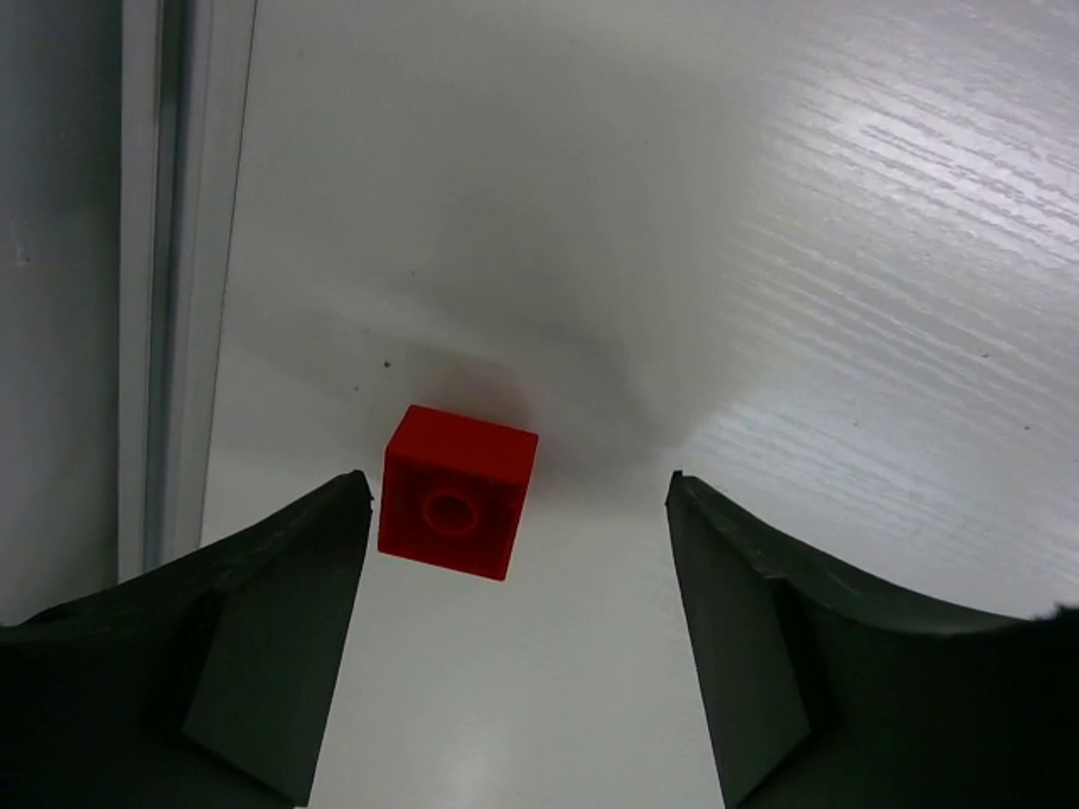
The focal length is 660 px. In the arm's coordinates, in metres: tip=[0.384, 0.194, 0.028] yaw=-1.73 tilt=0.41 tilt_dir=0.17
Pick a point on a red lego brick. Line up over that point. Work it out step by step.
Red lego brick: pixel (459, 471)
Going straight down, the gripper lands at: (516, 487)
Gap right in the image ≈ -0.011 m
Gap up in the image ≈ 0.007 m
Image right, in the arm's axes = (cos(yaw), sin(yaw)) = (cos(-1.73), sin(-1.73)) = (-0.159, -0.987)
Image up, in the arm's axes = (-sin(yaw), cos(yaw)) = (0.987, -0.159)
Move = gap right × image right + gap up × image up = -0.011 × (-0.159, -0.987) + 0.007 × (0.987, -0.159) = (0.009, 0.010) m
Goal = tip + move = (0.384, 0.194) + (0.009, 0.010) = (0.393, 0.204) m
Distance to move = √(0.009² + 0.010²) = 0.013 m
Lined up before moving (within 0.02 m)? 0.013 < 0.02, so yes
